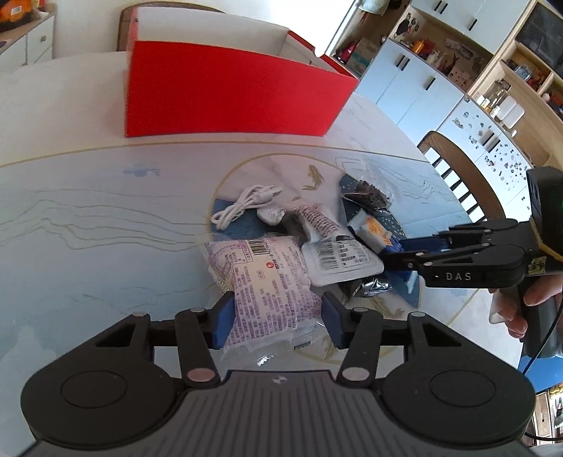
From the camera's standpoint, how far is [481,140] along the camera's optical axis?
1.44 metres

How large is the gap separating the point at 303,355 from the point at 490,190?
88.4 cm

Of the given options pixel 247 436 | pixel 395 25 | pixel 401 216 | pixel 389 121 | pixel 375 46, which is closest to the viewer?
pixel 247 436

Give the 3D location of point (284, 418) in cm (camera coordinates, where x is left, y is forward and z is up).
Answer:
(-0.1, 4.5, -3.8)

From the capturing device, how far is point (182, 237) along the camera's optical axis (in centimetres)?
19.8

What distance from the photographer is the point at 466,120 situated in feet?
4.92

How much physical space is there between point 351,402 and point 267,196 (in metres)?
0.21

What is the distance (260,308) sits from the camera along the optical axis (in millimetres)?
138

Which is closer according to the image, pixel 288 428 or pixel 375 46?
pixel 288 428

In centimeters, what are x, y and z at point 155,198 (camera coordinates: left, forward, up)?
(10.6, 20.6, 3.1)

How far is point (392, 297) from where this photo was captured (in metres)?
0.25

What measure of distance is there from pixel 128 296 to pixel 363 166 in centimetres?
35.3

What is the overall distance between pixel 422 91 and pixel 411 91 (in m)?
0.11

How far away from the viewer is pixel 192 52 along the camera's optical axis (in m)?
0.18

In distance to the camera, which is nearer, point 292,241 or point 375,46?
point 292,241

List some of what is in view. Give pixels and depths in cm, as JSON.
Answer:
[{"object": "purple-printed snack bag", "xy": [267, 278], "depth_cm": 14.8}, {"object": "wooden chair", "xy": [454, 169], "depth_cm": 76.2}]

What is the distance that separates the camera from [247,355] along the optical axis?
14.7 cm

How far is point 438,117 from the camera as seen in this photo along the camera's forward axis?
1700mm
